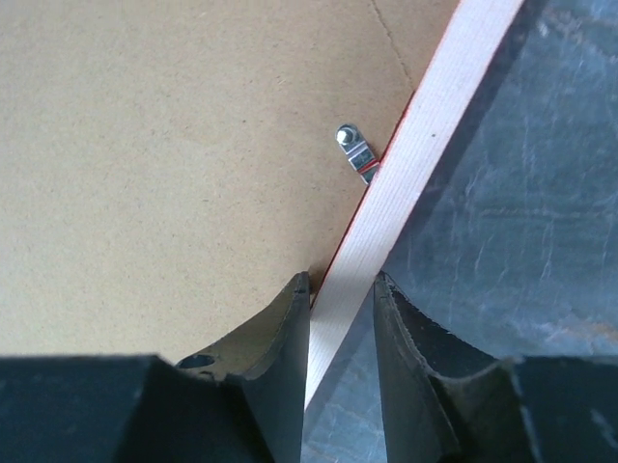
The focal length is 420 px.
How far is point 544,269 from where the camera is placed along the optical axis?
14.4cm

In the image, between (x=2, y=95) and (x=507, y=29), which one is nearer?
(x=507, y=29)

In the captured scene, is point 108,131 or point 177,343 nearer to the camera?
point 108,131

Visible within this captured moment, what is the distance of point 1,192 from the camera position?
0.188 metres

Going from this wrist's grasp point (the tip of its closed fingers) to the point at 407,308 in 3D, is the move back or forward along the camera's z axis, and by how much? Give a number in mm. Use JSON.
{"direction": "back", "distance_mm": 45}

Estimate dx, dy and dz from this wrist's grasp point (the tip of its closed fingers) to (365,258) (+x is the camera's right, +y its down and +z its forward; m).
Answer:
(0.008, -0.008, -0.001)

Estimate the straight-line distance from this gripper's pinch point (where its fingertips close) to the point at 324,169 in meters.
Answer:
0.041

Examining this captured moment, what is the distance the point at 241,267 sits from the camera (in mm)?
172

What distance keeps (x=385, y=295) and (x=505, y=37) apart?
0.091 m

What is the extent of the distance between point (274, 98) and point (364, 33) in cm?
3.8

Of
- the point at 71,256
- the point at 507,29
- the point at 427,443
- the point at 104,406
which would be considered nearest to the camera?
the point at 104,406

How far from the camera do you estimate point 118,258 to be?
18.4 centimetres

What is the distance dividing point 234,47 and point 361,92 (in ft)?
0.156

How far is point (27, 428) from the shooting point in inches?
1.28

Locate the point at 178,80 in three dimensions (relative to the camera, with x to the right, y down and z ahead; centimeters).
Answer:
(-4.7, -5.5, 15.7)

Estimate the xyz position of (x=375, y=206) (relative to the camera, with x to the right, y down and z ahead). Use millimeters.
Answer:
(23, -9, 143)

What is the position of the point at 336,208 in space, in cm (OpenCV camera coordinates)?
(1.1, -0.8, 15.6)

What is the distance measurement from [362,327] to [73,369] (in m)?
0.141

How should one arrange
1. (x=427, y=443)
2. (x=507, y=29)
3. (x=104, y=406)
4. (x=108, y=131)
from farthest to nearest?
(x=108, y=131) → (x=507, y=29) → (x=427, y=443) → (x=104, y=406)

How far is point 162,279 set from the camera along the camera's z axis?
182 mm

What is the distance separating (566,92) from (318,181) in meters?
0.088

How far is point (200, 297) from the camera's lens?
180 millimetres

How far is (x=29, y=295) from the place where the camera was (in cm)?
20.1

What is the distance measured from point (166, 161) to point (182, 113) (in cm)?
2.0

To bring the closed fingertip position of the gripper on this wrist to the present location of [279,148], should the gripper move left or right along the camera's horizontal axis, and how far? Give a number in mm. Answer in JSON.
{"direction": "left", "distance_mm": 23}

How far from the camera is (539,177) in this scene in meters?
0.136

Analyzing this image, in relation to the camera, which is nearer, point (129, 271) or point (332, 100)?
point (332, 100)
